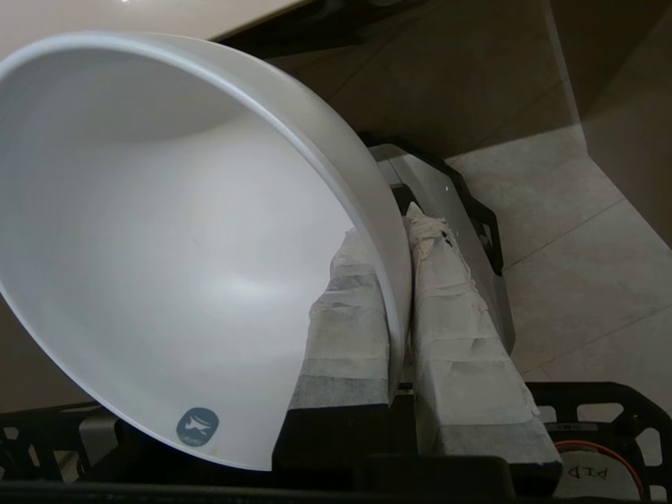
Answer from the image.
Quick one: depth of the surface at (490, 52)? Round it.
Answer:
About 100 centimeters.
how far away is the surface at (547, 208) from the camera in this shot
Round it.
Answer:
About 112 centimeters.
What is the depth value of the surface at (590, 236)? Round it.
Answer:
About 113 centimeters.
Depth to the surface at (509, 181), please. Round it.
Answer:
About 112 centimeters.
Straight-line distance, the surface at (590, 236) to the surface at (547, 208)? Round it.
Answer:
About 14 centimeters.
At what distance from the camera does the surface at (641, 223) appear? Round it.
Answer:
About 108 centimeters.
